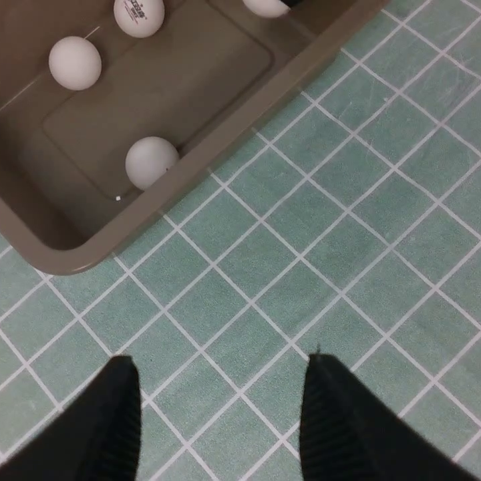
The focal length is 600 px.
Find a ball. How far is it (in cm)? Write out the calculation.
Pixel: (74, 55)
Edges: (75, 36), (75, 90)
Apparent size = 90 - 36 = 54 px
Real size ≈ 3.9 cm
Depth = focal length × real size / apparent size = 600 × 3.9 / 54 = 43.3 cm
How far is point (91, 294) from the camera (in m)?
0.430
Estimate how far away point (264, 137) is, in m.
0.453
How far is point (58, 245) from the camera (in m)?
0.368
